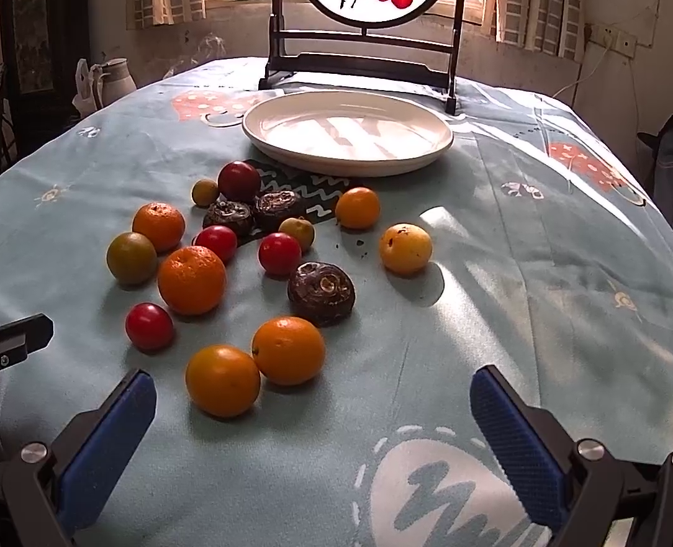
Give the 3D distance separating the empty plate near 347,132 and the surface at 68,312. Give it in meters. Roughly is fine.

About 0.39 m apart.

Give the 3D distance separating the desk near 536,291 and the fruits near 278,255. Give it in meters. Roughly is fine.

About 0.19 m apart.

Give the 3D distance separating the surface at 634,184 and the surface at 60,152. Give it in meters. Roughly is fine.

About 0.87 m apart.

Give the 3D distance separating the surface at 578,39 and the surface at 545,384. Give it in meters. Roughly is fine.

About 1.16 m apart.

